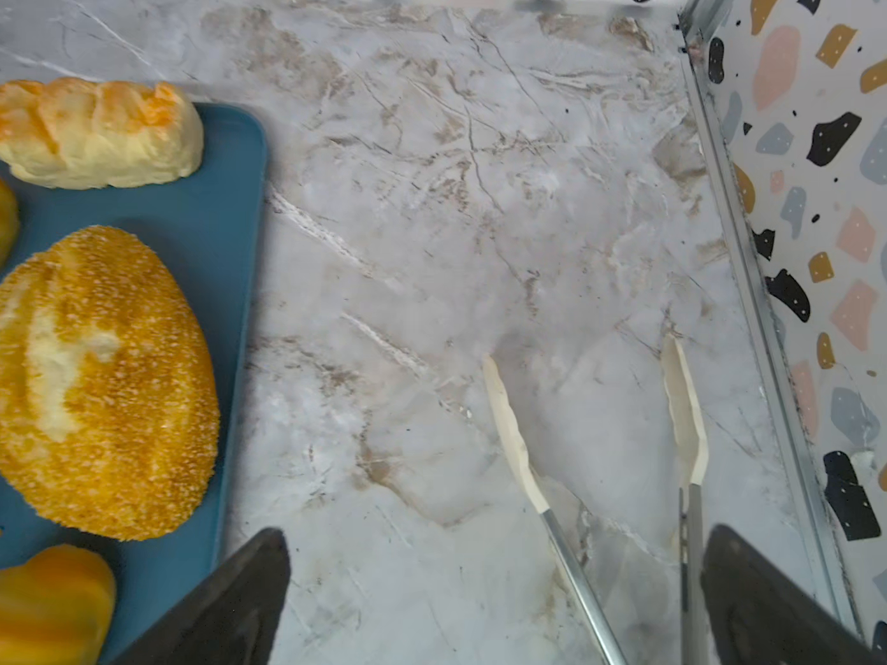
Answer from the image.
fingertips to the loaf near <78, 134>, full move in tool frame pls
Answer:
left: 25.9 centimetres, up: 5.9 centimetres and forward: 21.3 centimetres
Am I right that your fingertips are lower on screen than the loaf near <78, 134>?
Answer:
yes
